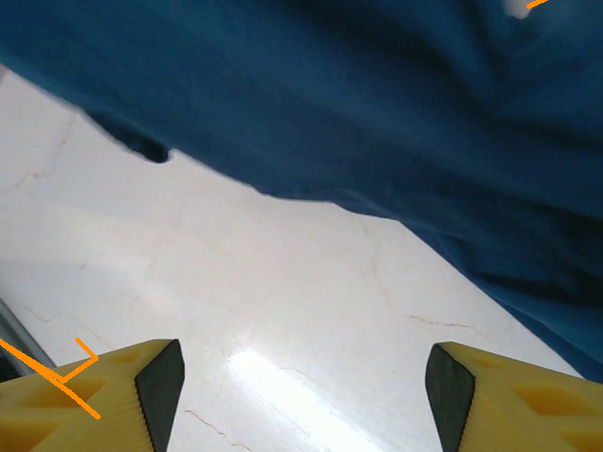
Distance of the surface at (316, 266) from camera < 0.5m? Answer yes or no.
Yes.

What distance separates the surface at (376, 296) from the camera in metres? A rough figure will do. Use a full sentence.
Measured from the camera, the surface at (376, 296) is 0.24m away.

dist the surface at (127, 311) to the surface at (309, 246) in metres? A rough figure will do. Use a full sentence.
The real-world distance between the surface at (127, 311) and the surface at (309, 246) is approximately 0.18m.

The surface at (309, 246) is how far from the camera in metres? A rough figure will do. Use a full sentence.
The estimated depth of the surface at (309, 246) from the camera is 0.27m.

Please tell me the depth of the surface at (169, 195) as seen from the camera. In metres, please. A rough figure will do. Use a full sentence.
The surface at (169, 195) sits 0.33m from the camera.

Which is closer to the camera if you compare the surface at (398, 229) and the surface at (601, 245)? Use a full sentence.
Between the surface at (398, 229) and the surface at (601, 245), the one closer to the camera is the surface at (601, 245).

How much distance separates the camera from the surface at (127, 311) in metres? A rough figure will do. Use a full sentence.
By my estimate, the surface at (127, 311) is 0.33m from the camera.

